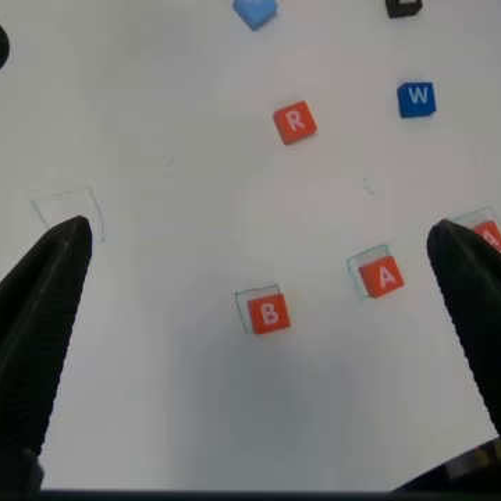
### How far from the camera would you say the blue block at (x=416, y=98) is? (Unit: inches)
17 inches

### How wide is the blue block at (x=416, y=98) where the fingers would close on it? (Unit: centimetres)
3 centimetres

